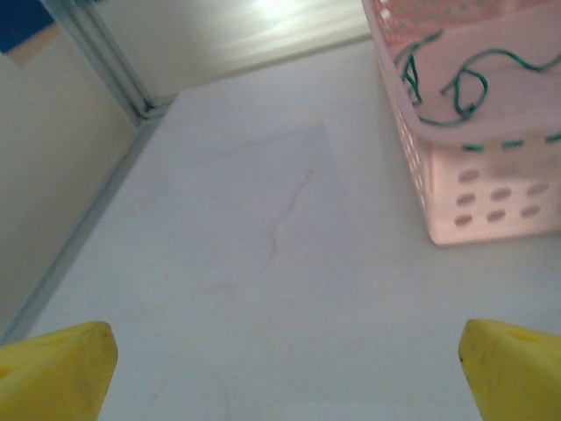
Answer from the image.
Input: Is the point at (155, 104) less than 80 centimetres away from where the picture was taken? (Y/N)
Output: Y
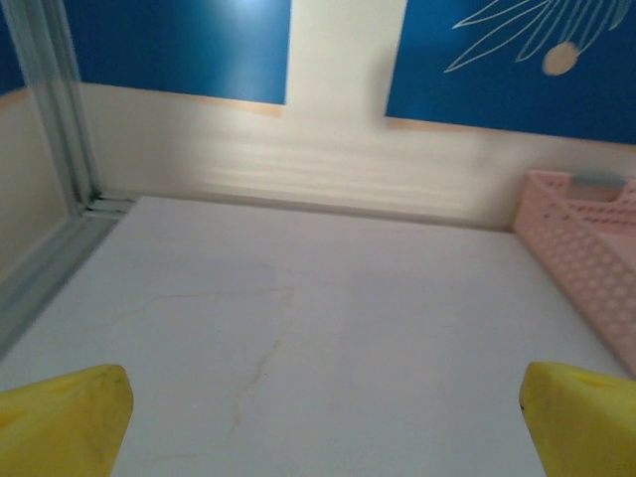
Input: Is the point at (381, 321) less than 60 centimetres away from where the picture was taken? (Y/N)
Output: Y
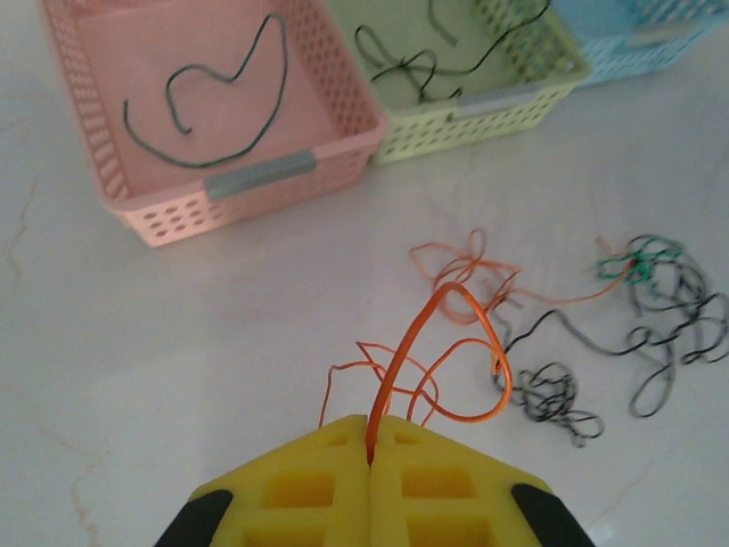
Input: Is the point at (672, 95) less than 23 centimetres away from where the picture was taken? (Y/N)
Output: N
